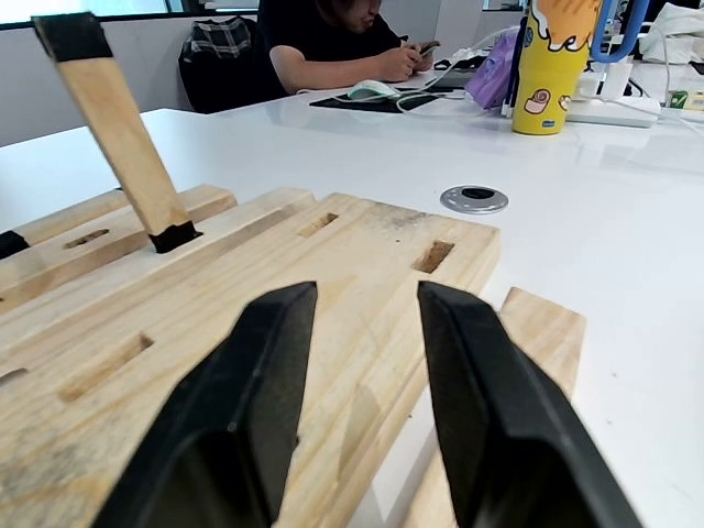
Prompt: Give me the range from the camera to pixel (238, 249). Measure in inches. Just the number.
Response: 8.1

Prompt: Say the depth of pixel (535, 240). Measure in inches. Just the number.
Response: 9.6

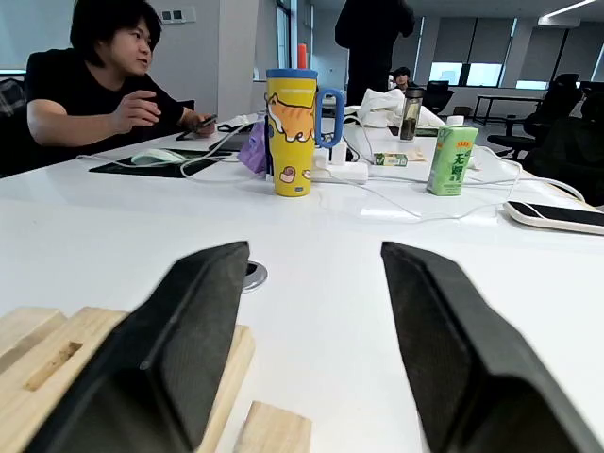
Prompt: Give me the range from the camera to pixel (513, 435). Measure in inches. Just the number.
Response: 2.0

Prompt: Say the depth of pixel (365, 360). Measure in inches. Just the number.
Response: 8.3

